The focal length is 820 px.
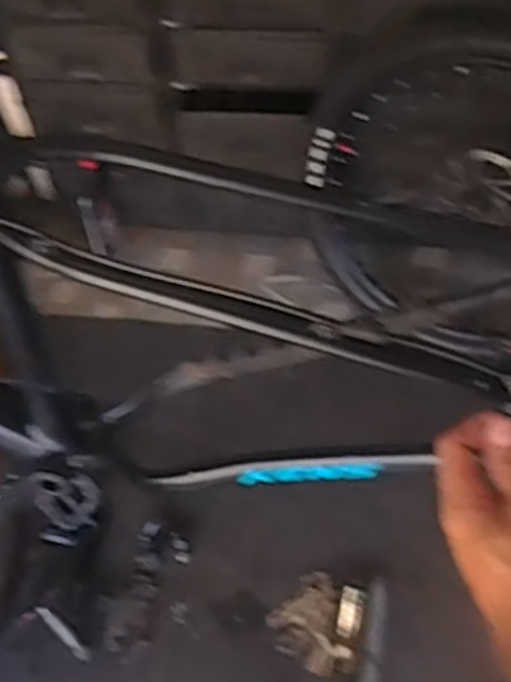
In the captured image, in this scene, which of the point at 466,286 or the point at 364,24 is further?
the point at 466,286

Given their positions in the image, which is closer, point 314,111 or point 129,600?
point 129,600

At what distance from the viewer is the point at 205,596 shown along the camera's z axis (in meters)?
1.543

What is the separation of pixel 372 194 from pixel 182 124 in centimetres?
44.0

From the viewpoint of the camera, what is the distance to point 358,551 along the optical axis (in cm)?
159.2

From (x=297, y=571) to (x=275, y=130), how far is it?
906 mm

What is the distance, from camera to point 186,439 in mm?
1864

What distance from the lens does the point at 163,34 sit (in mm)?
1592

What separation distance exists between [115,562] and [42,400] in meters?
0.882

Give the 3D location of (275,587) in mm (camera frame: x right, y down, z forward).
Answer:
(35, 464, 1566)

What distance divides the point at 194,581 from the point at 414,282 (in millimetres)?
761

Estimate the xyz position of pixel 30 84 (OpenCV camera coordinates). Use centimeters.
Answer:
(-49.5, -56.6, 174.9)

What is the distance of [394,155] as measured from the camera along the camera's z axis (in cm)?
159.7

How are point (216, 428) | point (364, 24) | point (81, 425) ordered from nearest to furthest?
point (81, 425)
point (364, 24)
point (216, 428)

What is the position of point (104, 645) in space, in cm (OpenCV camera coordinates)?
(-27.5, 55.0, 147.9)

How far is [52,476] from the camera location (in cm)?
76.9

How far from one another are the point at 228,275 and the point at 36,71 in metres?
0.667

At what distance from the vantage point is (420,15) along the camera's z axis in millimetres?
1495

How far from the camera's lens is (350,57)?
1.574 metres

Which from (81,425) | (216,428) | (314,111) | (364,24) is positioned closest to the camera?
(81,425)

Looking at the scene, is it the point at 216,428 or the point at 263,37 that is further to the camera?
the point at 216,428

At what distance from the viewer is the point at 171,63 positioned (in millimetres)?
1645
